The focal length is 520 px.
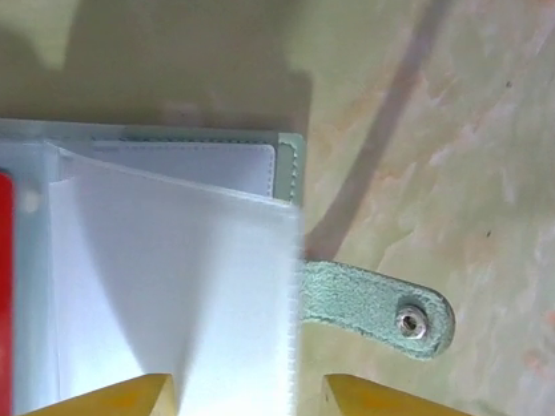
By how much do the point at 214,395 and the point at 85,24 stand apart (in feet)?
0.268

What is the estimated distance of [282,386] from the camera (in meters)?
0.088

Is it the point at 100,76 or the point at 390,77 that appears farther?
the point at 390,77

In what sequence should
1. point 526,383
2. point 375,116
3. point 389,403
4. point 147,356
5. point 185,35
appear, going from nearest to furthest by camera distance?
point 389,403 → point 147,356 → point 185,35 → point 375,116 → point 526,383

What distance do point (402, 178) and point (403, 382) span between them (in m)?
0.094

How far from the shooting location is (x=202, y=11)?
130 mm

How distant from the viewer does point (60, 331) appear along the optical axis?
11.1 cm

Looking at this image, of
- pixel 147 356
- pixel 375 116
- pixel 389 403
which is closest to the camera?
pixel 389 403

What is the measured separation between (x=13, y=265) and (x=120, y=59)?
0.169 feet

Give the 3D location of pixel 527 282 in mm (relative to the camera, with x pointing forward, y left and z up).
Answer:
(312, -144, -43)

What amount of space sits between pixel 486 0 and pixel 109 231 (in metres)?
0.190

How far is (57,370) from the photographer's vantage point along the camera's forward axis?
113 millimetres

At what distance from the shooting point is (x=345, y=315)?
0.167 metres

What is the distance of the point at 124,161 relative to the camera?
12.0 cm

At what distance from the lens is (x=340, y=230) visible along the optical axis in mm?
184

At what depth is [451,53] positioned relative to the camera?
21.1cm

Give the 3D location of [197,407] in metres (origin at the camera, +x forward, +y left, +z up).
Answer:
(0.096, 0.015, -0.037)

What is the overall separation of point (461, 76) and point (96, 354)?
0.589 feet

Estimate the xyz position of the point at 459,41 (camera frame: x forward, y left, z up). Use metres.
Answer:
(0.213, -0.073, 0.066)

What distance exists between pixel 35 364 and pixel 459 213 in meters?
0.190

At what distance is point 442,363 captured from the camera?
10.18 inches

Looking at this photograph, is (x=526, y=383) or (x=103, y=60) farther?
(x=526, y=383)

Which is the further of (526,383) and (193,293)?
(526,383)
